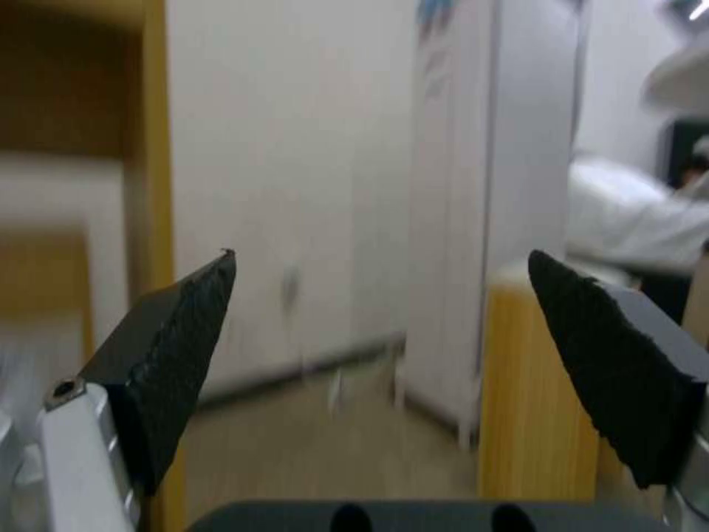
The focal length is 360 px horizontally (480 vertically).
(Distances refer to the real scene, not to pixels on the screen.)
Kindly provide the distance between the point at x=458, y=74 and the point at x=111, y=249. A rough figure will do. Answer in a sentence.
Measured point to point, the point at x=458, y=74 and the point at x=111, y=249 are 107 cm apart.

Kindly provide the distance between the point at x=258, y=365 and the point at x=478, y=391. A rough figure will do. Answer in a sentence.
Measured point to point, the point at x=258, y=365 and the point at x=478, y=391 are 78 cm apart.

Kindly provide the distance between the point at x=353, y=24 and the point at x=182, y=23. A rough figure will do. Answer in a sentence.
Measured point to point, the point at x=353, y=24 and the point at x=182, y=23 are 69 cm apart.

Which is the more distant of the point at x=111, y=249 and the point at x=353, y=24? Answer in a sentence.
Of the point at x=111, y=249 and the point at x=353, y=24, the camera is farther from the point at x=353, y=24.

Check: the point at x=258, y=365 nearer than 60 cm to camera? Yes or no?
no

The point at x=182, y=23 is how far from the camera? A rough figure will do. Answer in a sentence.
Seen from the camera, the point at x=182, y=23 lies at a depth of 110 cm.

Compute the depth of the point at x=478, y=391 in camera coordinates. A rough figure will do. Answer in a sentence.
The depth of the point at x=478, y=391 is 112 cm.

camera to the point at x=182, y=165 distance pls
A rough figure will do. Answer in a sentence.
Measured from the camera, the point at x=182, y=165 is 114 cm away.

